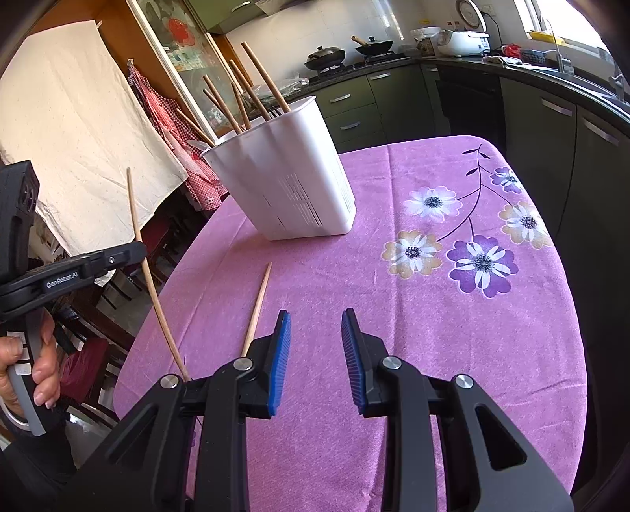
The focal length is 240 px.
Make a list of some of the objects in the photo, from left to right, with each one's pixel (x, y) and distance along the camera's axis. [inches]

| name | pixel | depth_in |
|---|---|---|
| red checkered apron | [203, 184] | 45.4 |
| black wok | [323, 58] | 50.4 |
| green kitchen cabinet | [336, 99] | 54.6 |
| black gas stove | [341, 69] | 55.0 |
| green kitchen cabinet | [345, 127] | 60.7 |
| green kitchen cabinet | [401, 96] | 52.2 |
| green kitchen cabinet | [430, 72] | 41.2 |

